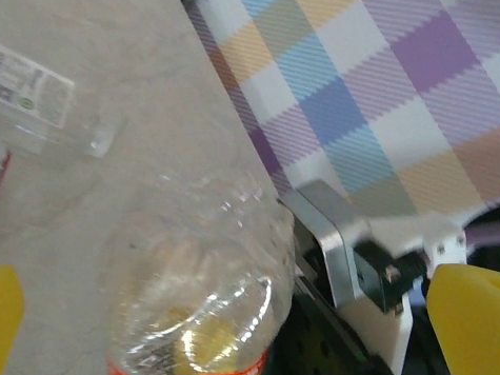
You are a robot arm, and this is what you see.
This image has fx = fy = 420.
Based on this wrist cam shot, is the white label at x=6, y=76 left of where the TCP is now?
Yes

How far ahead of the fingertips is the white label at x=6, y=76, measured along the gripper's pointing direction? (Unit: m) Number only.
0.28

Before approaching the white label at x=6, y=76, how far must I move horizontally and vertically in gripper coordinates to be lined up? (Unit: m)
0.19 to the left; 0.04 down

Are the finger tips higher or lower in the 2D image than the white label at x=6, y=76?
Lower

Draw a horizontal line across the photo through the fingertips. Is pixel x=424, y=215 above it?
Yes

